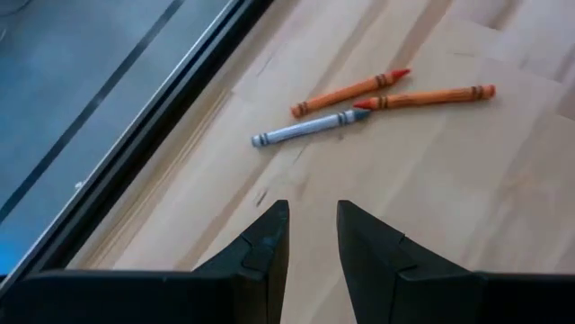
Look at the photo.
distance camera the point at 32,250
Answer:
9.1 in.
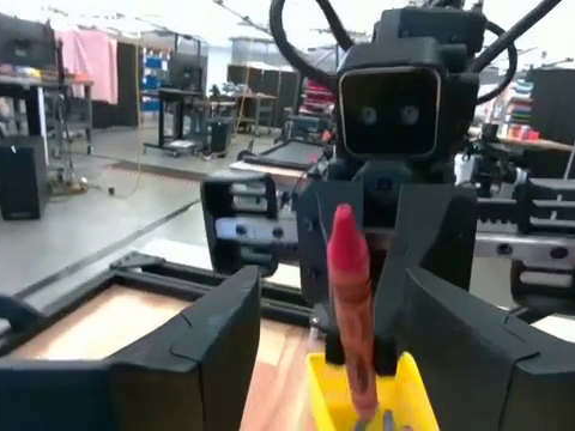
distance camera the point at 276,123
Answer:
221.7 in.
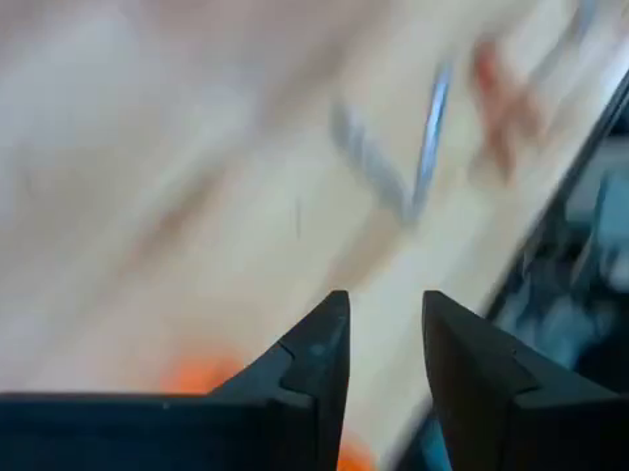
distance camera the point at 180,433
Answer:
1.4 in.
